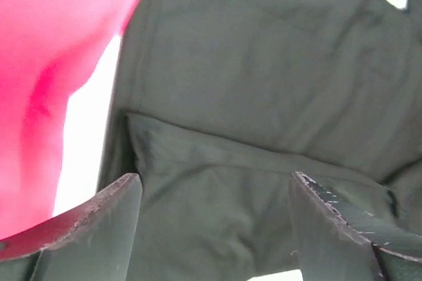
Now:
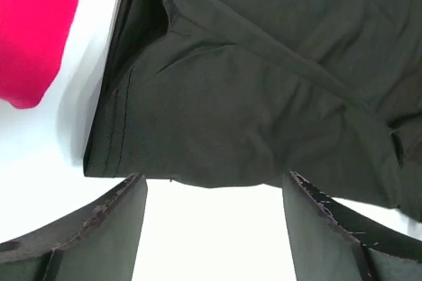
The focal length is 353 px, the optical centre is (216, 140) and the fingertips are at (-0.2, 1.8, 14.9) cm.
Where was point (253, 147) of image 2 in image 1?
[234, 254]
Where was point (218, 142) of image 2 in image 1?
[198, 260]
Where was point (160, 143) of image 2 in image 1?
[140, 276]
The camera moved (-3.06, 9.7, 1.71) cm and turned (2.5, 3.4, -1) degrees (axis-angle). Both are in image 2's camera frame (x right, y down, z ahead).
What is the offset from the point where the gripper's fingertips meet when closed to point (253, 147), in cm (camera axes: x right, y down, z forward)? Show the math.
In image 1: (234, 254)
Lens distortion: small
Corrected for the turn = (234, 254) rotated by (-2.5, -3.4, 1) degrees = (211, 271)
Disparity in y = 271 − 147 = 124 px
Pixels from centre = 271 − 140 = 131 px
Depth = (focal length × move down − pixels from centre × move ahead) ÷ disparity = (353 × 9.7 − 131 × 1.71) ÷ 124 = (3424.1 − 224.01) ÷ 124 = 3200.09 ÷ 124 = 25.8 cm
Right of the camera = (x − centre x) × depth ÷ focal length = (253 − 216) × 25.8 ÷ 353 = 2.7 cm
Down from the camera = (y − centre y) × depth ÷ focal length = (147 − 140) × 25.8 ÷ 353 = 0.5 cm
From the fingertips = (right, down, depth) − fingertips = (2.7, 0.5, 25.8) − (-0.2, 1.8, 14.9) = (2.9, -1.3, 10.9) cm
Between the fingers? no
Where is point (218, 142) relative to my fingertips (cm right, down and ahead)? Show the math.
In image 1: (198, 260)
Lens distortion: small
Corrected for the turn = (198, 260) rotated by (-2.5, -3.4, 1) degrees = (174, 278)
Disparity in y = 278 − 142 = 136 px
Pixels from centre = 278 − 140 = 138 px
Depth = (focal length × move down − pixels from centre × move ahead) ÷ disparity = (353 × 9.7 − 138 × 1.71) ÷ 136 = (3424.1 − 235.98) ÷ 136 = 3188.12 ÷ 136 = 23.4 cm
Right of the camera = (x − centre x) × depth ÷ focal length = (218 − 216) × 23.4 ÷ 353 = 0.1 cm
Down from the camera = (y − centre y) × depth ÷ focal length = (142 − 140) × 23.4 ÷ 353 = 0.1 cm
From the fingertips = (right, down, depth) − fingertips = (0.1, 0.1, 23.4) − (-0.2, 1.8, 14.9) = (0.3, -1.7, 8.5) cm
Between the fingers? no
